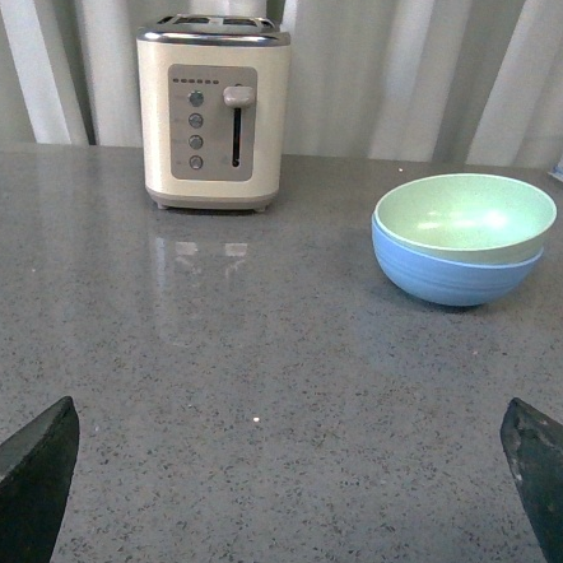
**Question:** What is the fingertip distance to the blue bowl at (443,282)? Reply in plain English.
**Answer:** It measures 0.32 m.

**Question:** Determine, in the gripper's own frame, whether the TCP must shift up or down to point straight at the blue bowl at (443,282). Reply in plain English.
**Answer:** In the gripper frame, the vertical direction toward the blue bowl at (443,282) is down.

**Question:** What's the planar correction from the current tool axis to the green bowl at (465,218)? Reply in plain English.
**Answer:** Aligning the claw with the green bowl at (465,218) in gripper coordinates takes 0.20 m right and 0.09 m down.

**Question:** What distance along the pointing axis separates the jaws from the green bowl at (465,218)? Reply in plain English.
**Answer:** 0.37 m more.

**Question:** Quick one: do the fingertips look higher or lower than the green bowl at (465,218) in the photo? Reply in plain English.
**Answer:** In the photo, the fingertips appear lower than the green bowl at (465,218).

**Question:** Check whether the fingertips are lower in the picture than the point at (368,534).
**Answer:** No.

